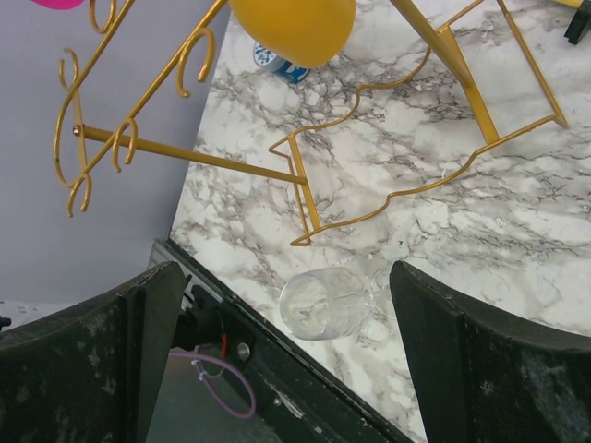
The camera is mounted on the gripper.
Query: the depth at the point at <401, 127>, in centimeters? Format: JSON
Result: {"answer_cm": 46.5}
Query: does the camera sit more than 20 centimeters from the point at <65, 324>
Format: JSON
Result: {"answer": false}
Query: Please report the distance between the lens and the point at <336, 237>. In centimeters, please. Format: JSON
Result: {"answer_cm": 52.0}
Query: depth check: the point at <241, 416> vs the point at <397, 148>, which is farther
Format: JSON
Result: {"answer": "point at <241, 416>"}
